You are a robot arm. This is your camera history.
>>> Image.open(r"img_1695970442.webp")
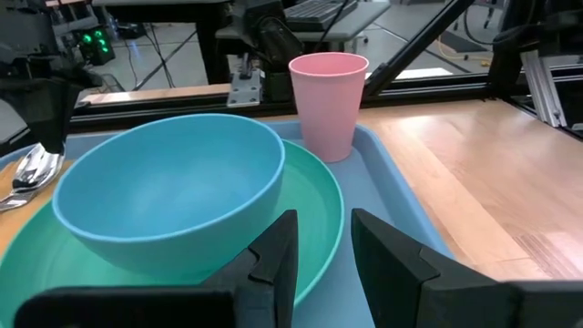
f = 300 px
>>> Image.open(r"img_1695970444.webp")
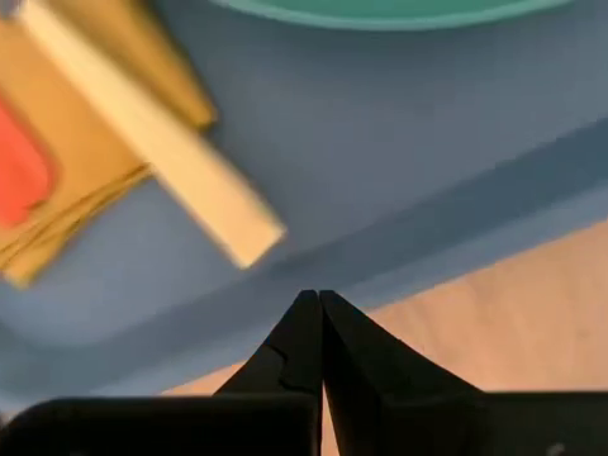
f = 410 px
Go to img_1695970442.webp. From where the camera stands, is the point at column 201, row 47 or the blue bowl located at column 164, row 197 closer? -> The blue bowl located at column 164, row 197.
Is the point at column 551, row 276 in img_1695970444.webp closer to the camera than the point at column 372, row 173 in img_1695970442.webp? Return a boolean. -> True
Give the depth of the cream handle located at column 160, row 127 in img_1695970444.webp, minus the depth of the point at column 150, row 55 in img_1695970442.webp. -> -3706 mm.
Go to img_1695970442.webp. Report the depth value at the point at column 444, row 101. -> 467 mm.
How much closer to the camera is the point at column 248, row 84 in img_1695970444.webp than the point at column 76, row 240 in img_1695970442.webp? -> 104 mm.
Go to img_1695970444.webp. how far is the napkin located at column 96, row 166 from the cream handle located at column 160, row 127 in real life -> 29 mm.
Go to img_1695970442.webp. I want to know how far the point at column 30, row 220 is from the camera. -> 228 mm.
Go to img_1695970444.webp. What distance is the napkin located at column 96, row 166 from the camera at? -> 134 mm.
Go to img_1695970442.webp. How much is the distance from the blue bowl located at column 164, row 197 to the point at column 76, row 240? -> 75 mm.
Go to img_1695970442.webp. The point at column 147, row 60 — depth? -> 3667 mm.
